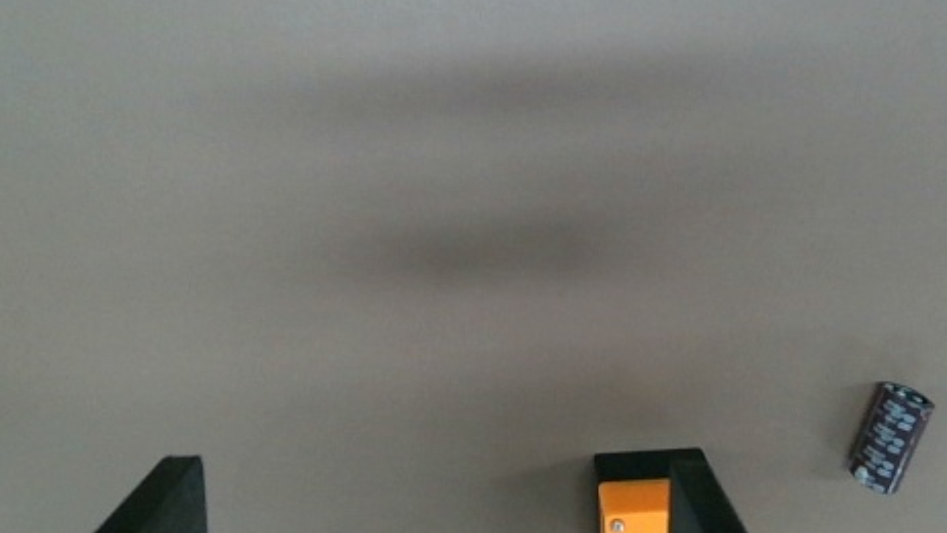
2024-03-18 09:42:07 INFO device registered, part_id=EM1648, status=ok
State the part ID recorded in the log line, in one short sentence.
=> The part ID in the log is EM1648.
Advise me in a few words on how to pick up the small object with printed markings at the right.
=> Grip gently across its sides.
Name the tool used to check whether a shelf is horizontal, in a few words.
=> A spirit level
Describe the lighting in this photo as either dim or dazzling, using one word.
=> Dim
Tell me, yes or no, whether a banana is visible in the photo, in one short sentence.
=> No, there is no banana in the photo.
